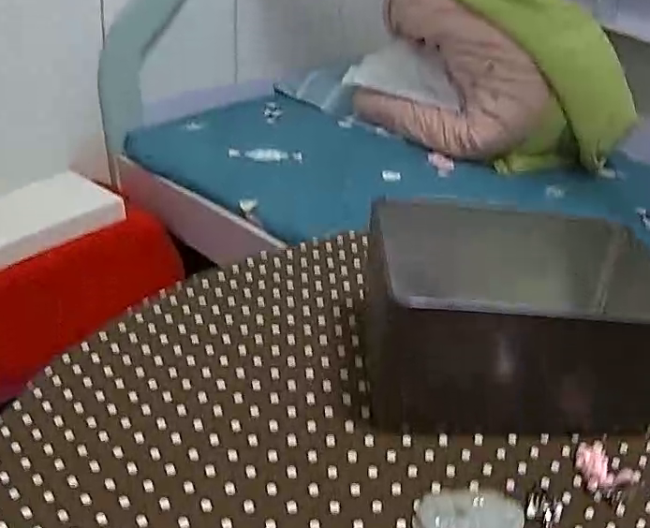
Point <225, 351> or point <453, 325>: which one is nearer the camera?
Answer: Point <453, 325>.
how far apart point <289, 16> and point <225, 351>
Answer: ~159 centimeters.
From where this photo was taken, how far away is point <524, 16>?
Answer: ~126 centimeters.
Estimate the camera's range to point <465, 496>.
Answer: ~20 centimeters.
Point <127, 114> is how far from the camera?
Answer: ~141 centimeters.
